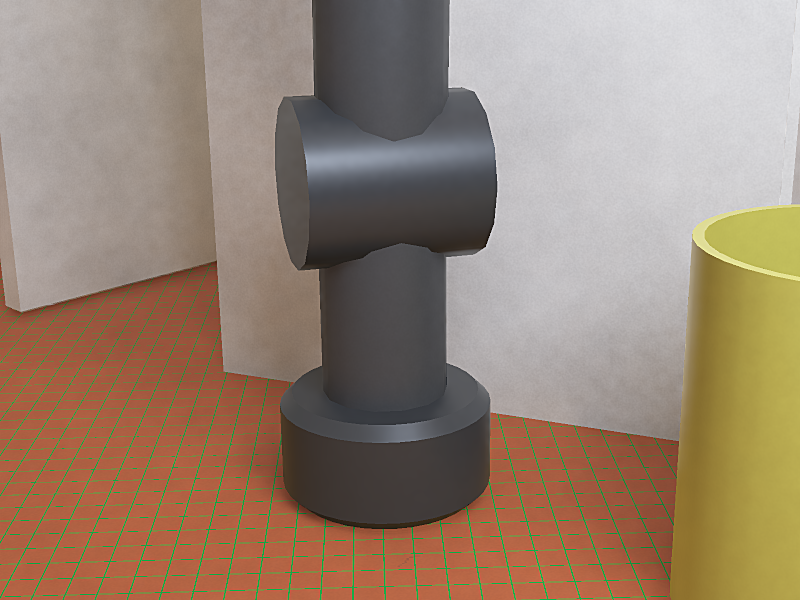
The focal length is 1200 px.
### What's the depth of point (x=615, y=510) in this frame? (Unit: inches)
Roughly 15.0 in.

### So which is further, point (x=34, y=546) or point (x=206, y=223)?
My answer is point (x=206, y=223).

### Need depth of point (x=421, y=127) from the camera. (Unit: inches)
Around 13.6 in.

